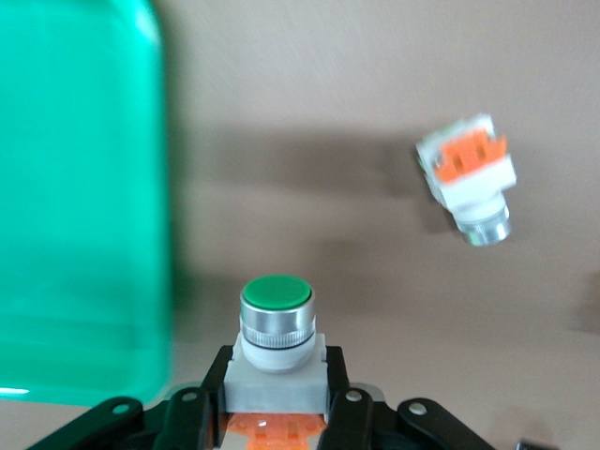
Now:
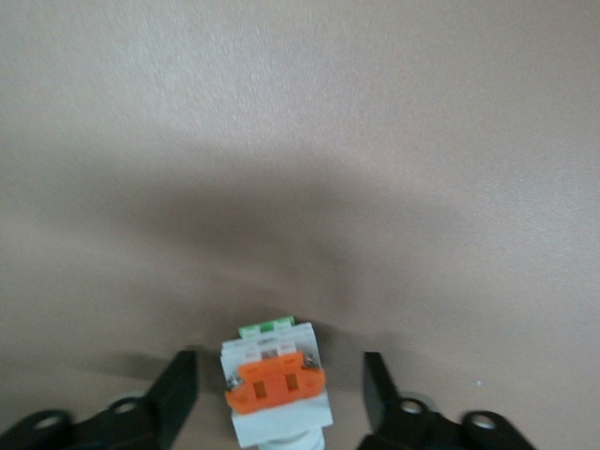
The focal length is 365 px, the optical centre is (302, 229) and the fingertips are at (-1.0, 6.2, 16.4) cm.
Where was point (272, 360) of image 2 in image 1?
[464, 137]
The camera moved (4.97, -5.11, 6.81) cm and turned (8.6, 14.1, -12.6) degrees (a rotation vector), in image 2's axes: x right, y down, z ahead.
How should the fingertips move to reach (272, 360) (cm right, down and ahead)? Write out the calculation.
Same point in image 1: (464, 137)
Lens distortion: small
Without the rotation = (464, 137) rotated by (-8.6, -14.1, 12.6) degrees = (372, 223)
Disparity in y = 223 - 360 = -137 px
Pixels from centre = 223 - 229 = -6 px
Depth = (focal length * move down - pixels from centre * move ahead) / disparity = (365 * (-5.11) - (-6) * 6.81) / (-137) = (-1865.15 - (-40.86)) / (-137) = -1824.29 / (-137) = 13.3 cm
Right of the camera = (x - centre x) * depth / focal length = (272 - 302) * 13.3 / 365 = -1.1 cm
Down from the camera = (y - centre y) * depth / focal length = (360 - 229) * 13.3 / 365 = 4.8 cm
Offset = (right, down, depth) - fingertips = (-1.1, 4.8, 13.3) - (-1.0, 6.2, 16.4) = (-0.1, -1.4, -3.1) cm
Would closing now pinch that exact spot? maybe
